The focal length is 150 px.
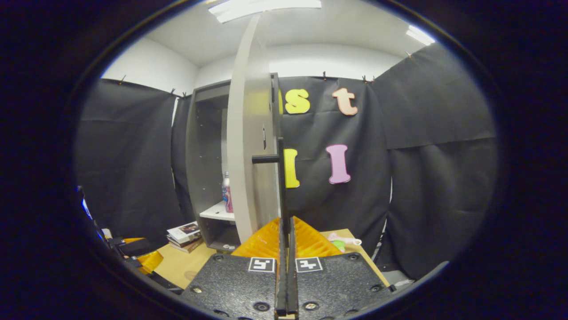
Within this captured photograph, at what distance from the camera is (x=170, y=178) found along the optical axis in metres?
0.786

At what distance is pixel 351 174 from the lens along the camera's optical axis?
1.028 meters

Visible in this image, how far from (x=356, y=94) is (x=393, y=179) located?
93.3 cm

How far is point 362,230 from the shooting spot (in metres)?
1.014

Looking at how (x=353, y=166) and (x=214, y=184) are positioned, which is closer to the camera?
(x=214, y=184)

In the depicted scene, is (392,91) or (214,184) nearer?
(214,184)

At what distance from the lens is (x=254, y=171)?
14.8 centimetres

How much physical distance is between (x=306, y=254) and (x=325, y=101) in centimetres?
126.4

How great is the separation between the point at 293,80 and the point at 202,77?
98.7 cm

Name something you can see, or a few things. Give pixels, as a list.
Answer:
- thin black door handle (281, 178)
- bottle (227, 192)

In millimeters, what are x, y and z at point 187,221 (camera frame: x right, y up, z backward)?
(-852, -574, -951)

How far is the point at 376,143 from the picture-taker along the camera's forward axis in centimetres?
101.7

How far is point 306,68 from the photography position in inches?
43.91

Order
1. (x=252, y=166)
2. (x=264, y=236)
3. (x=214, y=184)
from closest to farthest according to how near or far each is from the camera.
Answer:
(x=264, y=236)
(x=252, y=166)
(x=214, y=184)

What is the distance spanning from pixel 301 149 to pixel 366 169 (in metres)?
0.561

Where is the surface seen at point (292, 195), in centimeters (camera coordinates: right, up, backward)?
(5.9, -27.0, -104.3)

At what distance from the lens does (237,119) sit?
10.9 centimetres

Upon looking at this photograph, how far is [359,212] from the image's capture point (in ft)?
3.336
